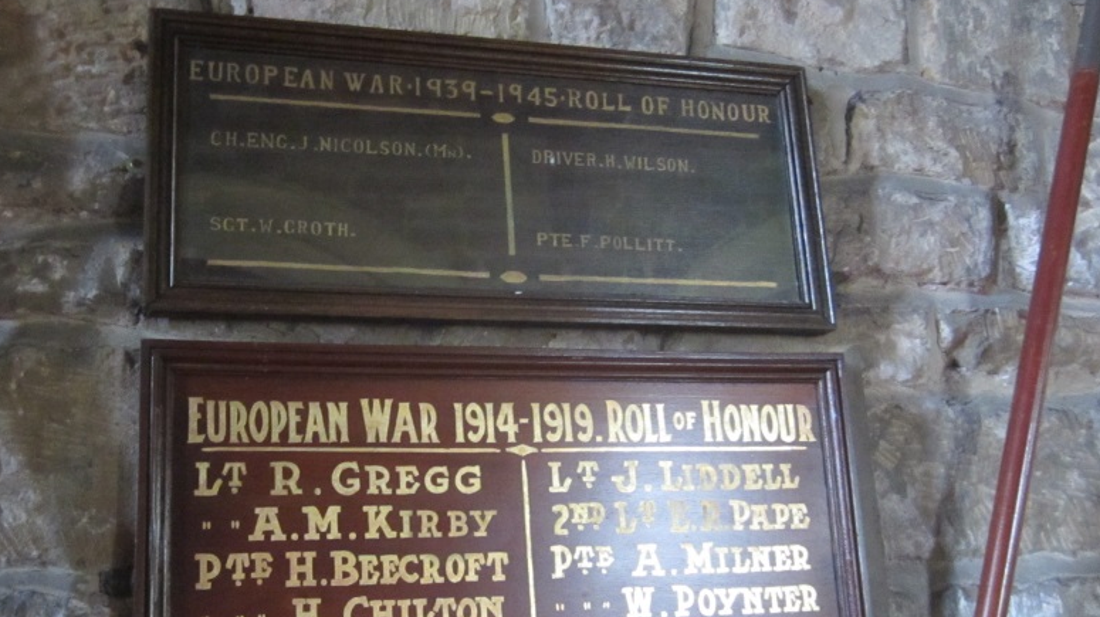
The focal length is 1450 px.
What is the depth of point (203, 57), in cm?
144.7
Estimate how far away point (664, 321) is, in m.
1.48
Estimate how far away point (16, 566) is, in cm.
129.7
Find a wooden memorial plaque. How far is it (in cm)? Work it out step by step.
Location: (494, 586)
Endpoints: (136, 597), (875, 569)
Apparent size = √((875 - 136)² + (597 - 569)²) = 740 px
Real size ≈ 69.5 cm
Distance from the camera = focal length · real size / apparent size = 1450 · 69.5 / 740 = 136.2 cm
